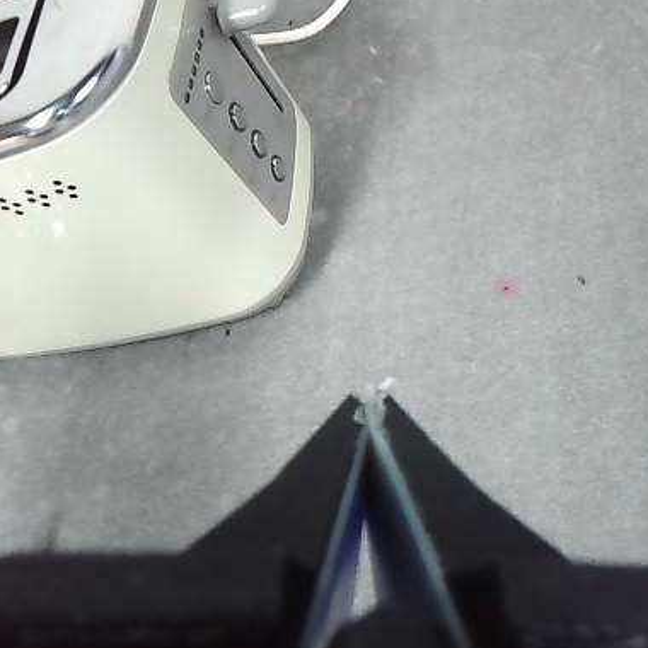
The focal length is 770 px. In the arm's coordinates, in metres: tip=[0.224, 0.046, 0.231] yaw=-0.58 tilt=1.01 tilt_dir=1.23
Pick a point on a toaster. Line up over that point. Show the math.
Toaster: pixel (63, 196)
Where the gripper would land: (572, 623)
Error right in the picture: about -0.163 m
Error up in the picture: about 0.142 m
Picture right, in the arm's axes = (cos(yaw), sin(yaw)) = (cos(-0.58), sin(-0.58)) = (0.836, -0.548)
Picture up, in the arm's axes = (-sin(yaw), cos(yaw)) = (0.548, 0.836)
Move = error right * picture right + error up * picture up = -0.163 * (0.836, -0.548) + 0.142 * (0.548, 0.836) = (-0.058, 0.208) m
Goal = tip + move = (0.224, 0.046) + (-0.058, 0.208) = (0.166, 0.254) m
Distance to move = sqrt((-0.058)^2 + 0.208^2) = 0.216 m
Lined up before moving (within 0.02 m)? 0.216 >= 0.02, so no
